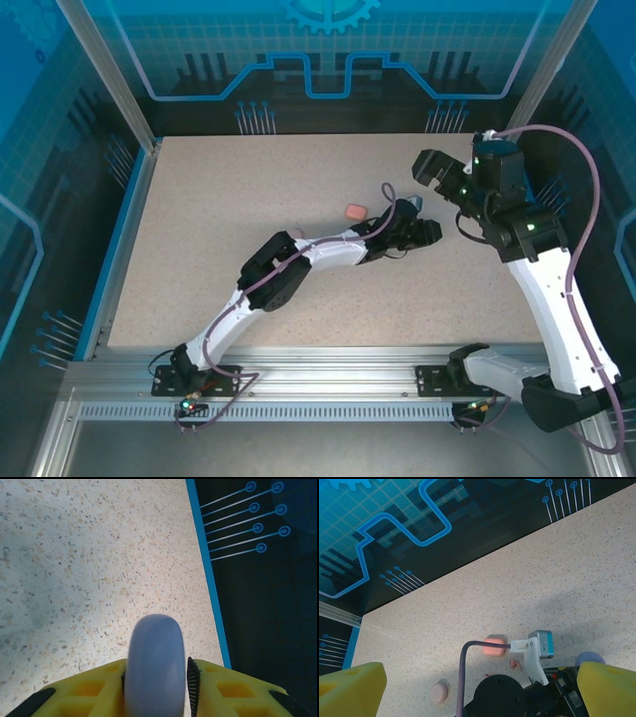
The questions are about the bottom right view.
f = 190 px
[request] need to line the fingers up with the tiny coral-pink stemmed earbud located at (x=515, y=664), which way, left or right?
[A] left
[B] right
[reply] B
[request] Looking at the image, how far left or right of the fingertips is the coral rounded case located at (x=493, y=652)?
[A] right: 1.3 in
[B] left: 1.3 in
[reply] A
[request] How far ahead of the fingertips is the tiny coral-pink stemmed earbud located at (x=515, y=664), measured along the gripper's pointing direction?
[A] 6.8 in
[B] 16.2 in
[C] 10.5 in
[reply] C
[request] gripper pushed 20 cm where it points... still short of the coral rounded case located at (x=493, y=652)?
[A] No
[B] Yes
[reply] B
